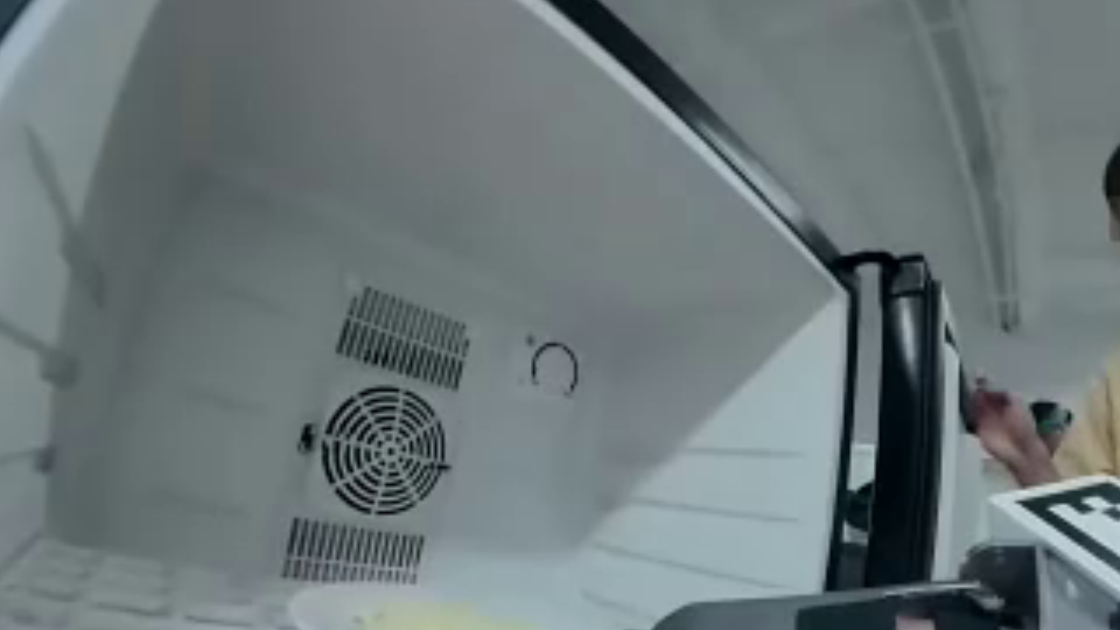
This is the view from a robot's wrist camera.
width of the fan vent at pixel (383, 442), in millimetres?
79 mm.
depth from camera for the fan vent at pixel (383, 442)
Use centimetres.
30.9 cm.
